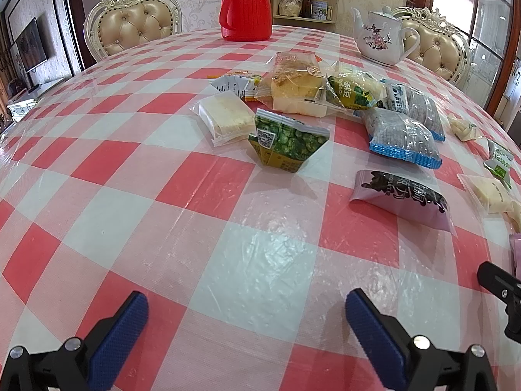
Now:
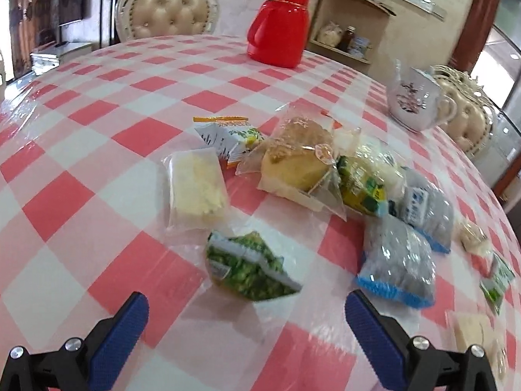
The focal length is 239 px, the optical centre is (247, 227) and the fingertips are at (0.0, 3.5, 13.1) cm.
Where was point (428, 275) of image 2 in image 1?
[428, 139]
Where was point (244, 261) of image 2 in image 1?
[283, 126]
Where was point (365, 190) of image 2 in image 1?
[354, 92]
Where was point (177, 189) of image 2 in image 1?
[214, 116]
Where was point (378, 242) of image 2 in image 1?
[377, 121]
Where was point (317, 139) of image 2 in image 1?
[307, 66]
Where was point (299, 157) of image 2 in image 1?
[297, 78]
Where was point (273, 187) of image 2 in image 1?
[285, 104]
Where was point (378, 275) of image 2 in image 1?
[386, 140]
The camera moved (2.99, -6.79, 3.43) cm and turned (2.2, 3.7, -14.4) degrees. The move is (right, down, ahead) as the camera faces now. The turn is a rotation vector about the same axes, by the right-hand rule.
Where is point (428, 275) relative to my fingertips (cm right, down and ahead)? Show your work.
In image 1: (428, 139)
Lens distortion: too large to triangulate
Estimated depth: about 13.7 cm
Right of the camera: about 13.4 cm
Down from the camera: about 3.6 cm
Offset = (right, down, depth) - fingertips = (13.4, 3.6, 13.7) - (0.0, 3.5, 13.1) = (13.4, 0.1, 0.6) cm
Between the fingers? no
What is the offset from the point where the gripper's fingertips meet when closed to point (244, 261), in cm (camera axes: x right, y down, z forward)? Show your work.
In image 1: (283, 126)
Lens distortion: small
Without the rotation = (283, 126) rotated by (-2.2, -3.7, 14.4) degrees = (289, 147)
Disparity in y = 147 - 261 = -114 px
Pixels from centre = 147 - 227 = -80 px
Depth = (focal length * move down - pixels from centre * move ahead) / disparity = (239 * (-6.79) - (-80) * 3.43) / (-114) = (-1622.81 - (-274.4)) / (-114) = -1348.41 / (-114) = 11.8 cm
Right of the camera = (x - centre x) * depth / focal length = (244 - 247) * 11.8 / 239 = -0.1 cm
Down from the camera = (y - centre y) * depth / focal length = (261 - 227) * 11.8 / 239 = 1.7 cm
Offset = (right, down, depth) - fingertips = (-0.1, 1.7, 11.8) - (0.0, 3.5, 13.1) = (-0.1, -1.8, -1.3) cm
Between the fingers? no
